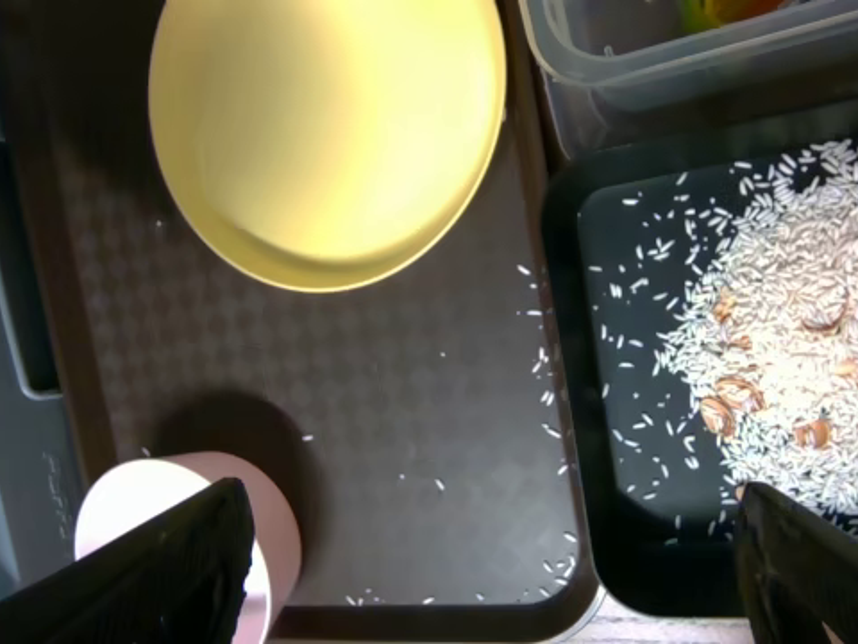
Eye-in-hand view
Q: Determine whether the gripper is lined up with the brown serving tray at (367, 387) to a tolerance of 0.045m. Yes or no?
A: no
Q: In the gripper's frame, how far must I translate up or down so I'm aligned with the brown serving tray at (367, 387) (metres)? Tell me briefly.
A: It's 0.084m down.
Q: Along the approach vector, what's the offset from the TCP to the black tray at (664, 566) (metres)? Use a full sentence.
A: The gripper's remaining advance to be level with the black tray at (664, 566) is 0.121m.
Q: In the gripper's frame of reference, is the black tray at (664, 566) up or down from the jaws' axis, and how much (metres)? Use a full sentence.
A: The TCP, moving up or down in the tool frame to center on the black tray at (664, 566), needs to go 0.139m down.
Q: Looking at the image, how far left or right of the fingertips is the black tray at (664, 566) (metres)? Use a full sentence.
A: The sideways correction needed to align the end effector with the black tray at (664, 566) is 0.080m to the right.
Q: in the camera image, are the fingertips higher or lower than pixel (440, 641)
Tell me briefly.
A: The fingertips are higher in the camera image.
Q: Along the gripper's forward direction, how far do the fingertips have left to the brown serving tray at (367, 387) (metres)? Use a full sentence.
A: Moving straight along its axis, the tool tip reaches the level of the brown serving tray at (367, 387) after 0.184m.
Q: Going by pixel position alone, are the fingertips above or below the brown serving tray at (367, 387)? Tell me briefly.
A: In the picture, the fingertips are below the brown serving tray at (367, 387).
